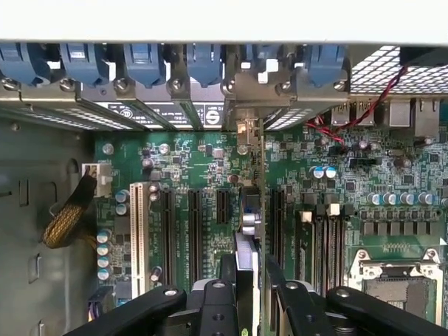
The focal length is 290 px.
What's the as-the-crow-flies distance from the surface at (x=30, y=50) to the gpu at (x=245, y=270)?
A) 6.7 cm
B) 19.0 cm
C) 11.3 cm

C) 11.3 cm

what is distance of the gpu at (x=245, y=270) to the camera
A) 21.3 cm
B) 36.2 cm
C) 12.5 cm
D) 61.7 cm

C) 12.5 cm

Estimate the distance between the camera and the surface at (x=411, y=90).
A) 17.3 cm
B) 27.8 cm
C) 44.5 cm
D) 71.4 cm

A) 17.3 cm

